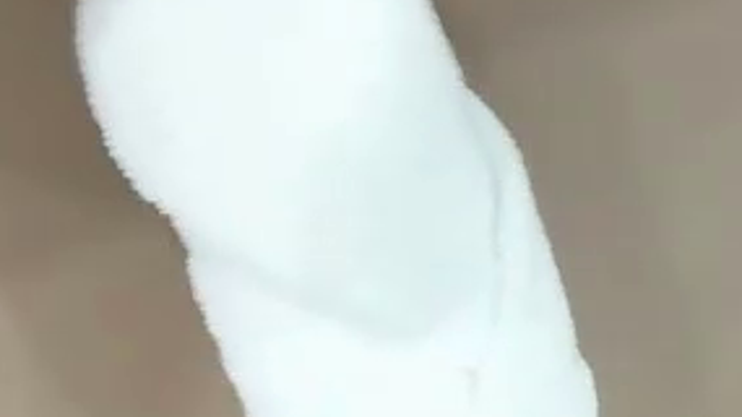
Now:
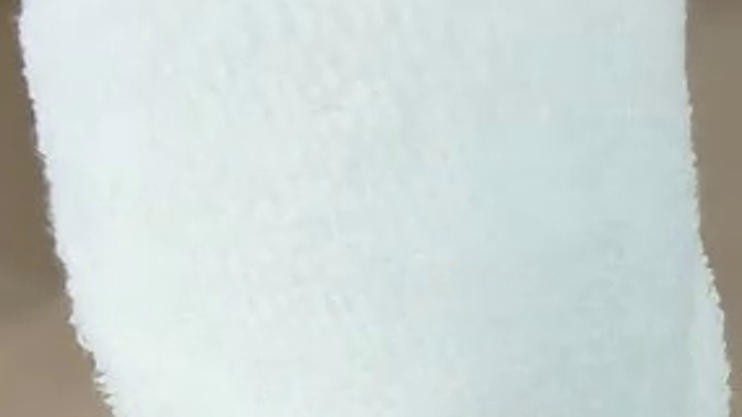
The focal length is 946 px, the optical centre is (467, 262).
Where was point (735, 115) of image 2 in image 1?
out of view
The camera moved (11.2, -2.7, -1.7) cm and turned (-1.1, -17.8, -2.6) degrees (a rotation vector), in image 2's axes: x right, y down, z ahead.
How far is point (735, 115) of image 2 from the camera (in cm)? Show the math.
Same point in image 1: out of view, so can't triangulate
Estimated depth ≈ 27.4 cm
